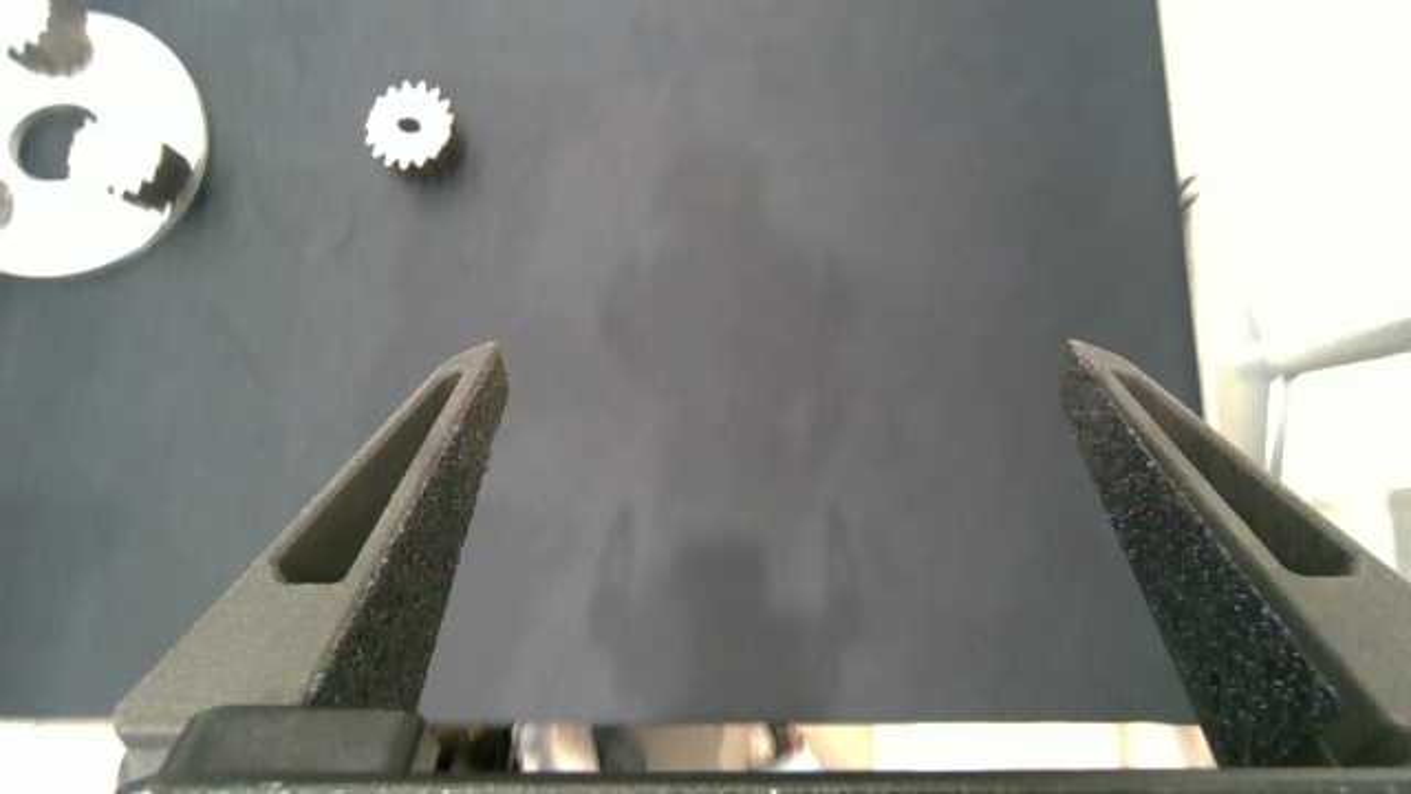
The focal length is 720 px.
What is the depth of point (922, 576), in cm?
35.6
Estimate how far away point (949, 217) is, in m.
0.38
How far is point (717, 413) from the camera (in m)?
0.36
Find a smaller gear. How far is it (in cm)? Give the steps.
Pixel: (413, 135)
Edge pixels: (367, 130), (457, 130)
Apparent size = 457 - 367 = 90 px
Actual size: about 4.4 cm
Distance = focal length * actual size / apparent size = 720 * 4.4 / 90 = 35.2 cm
